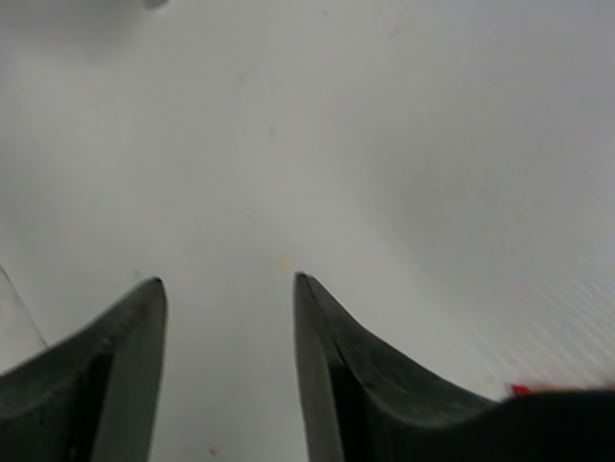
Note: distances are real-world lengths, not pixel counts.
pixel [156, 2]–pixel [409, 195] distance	182 millimetres
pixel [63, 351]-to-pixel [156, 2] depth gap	228 millimetres
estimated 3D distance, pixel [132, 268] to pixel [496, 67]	207 millimetres
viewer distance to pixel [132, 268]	317 millimetres
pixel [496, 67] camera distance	256 millimetres
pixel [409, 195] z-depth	265 millimetres
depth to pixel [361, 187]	274 millimetres
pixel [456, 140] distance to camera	260 millimetres
